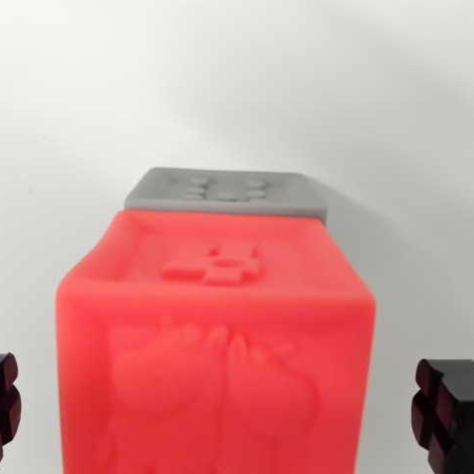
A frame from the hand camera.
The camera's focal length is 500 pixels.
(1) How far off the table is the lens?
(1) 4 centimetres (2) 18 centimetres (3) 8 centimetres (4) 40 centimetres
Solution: 2
